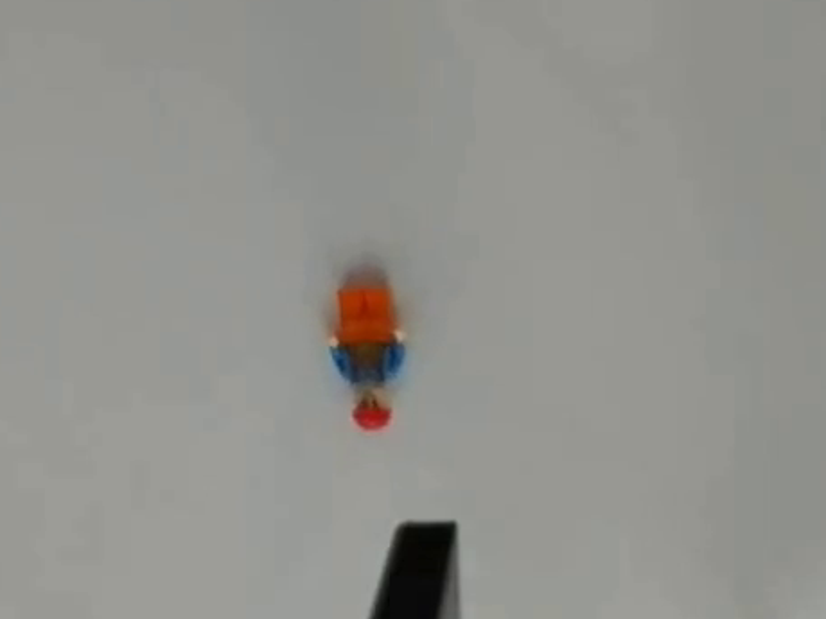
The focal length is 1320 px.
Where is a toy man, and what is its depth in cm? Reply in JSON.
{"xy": [367, 347], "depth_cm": 41.1}
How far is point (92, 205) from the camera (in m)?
0.41
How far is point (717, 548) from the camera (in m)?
0.44
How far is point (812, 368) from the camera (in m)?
0.43
